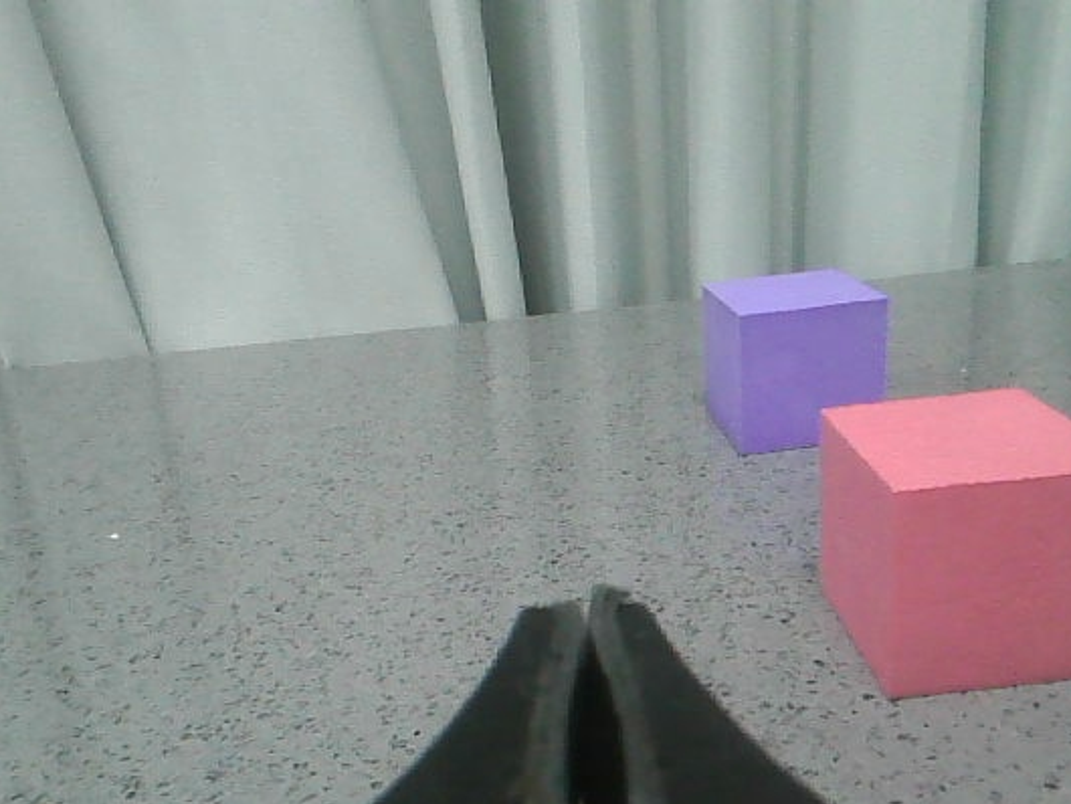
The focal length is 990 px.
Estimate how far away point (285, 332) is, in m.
0.644
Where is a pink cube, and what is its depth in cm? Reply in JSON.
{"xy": [981, 514], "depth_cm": 23.5}
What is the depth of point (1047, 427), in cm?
25.8
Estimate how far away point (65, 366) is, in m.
0.628
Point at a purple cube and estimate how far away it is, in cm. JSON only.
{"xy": [797, 338], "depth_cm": 39.0}
